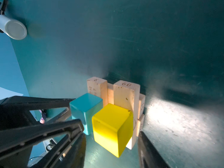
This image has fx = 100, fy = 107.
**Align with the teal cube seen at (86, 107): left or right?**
I'm going with left.

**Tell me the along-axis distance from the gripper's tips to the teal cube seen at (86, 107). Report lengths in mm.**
26 mm in the pointing direction.

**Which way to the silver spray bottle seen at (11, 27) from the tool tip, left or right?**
The silver spray bottle seen at (11, 27)? left.

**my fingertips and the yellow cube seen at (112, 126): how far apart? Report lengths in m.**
Roughly 0.017 m.

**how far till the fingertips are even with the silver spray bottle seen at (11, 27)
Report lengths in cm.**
23.2 cm or so.

